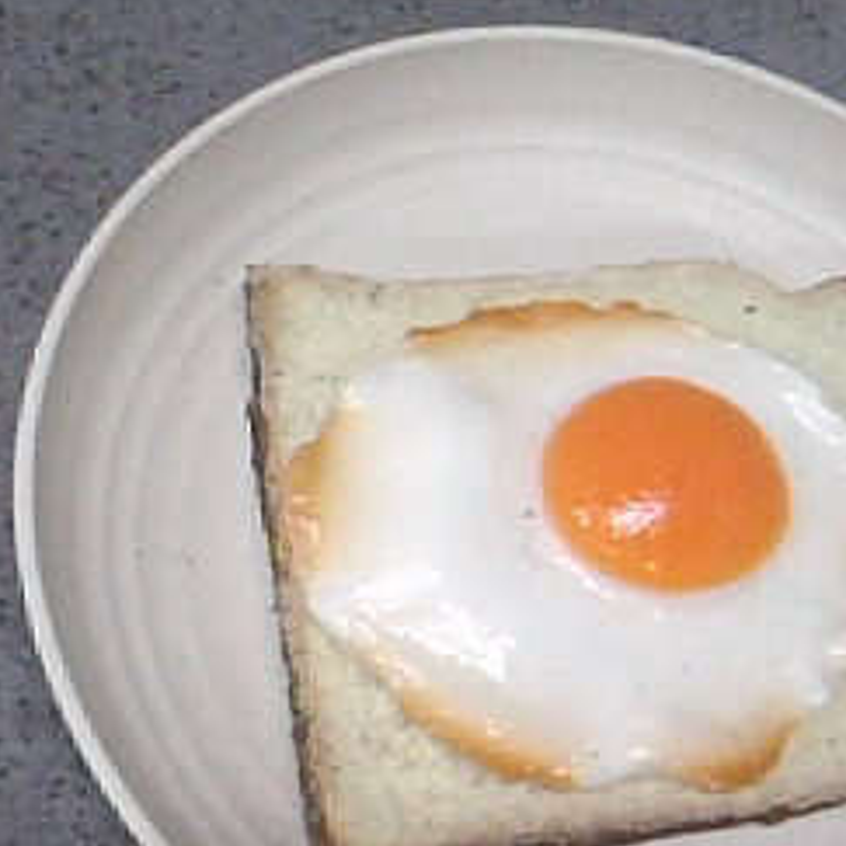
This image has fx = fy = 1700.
The true width of the egg is 9.0cm.
Looking through the camera, the bread is about 26.2cm away.
The range from the camera to the egg is 27.9cm.
